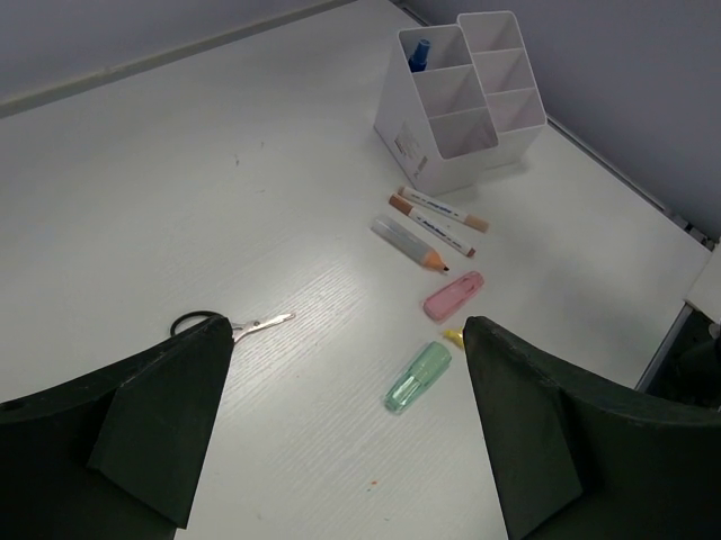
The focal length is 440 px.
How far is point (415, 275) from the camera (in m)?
0.503
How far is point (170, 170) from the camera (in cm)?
50.2
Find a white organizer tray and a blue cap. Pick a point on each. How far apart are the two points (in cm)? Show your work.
White organizer tray: pixel (456, 118), depth ≈ 52.9 cm
Blue cap: pixel (417, 62), depth ≈ 52.8 cm
Offset across the image ≈ 8.3 cm
Depth offset = 52.9 - 52.8 = 0.1 cm
Total distance = sqrt(offset across the image^2 + depth offset^2) = sqrt(8.3^2 + 0.1^2) = 8.3 cm
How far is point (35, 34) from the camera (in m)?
0.492
